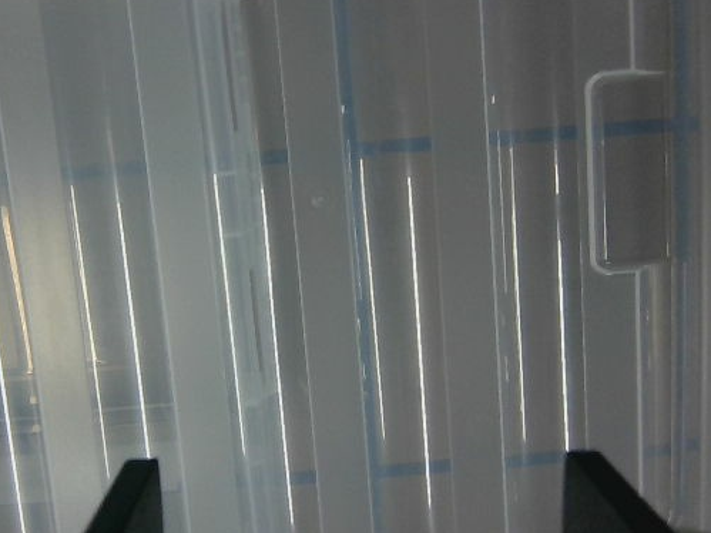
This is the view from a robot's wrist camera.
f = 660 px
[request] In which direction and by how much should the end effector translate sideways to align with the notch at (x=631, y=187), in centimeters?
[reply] right by 21.5 centimeters
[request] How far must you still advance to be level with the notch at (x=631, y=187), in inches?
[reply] 12.5 inches
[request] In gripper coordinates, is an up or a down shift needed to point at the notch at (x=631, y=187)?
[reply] up
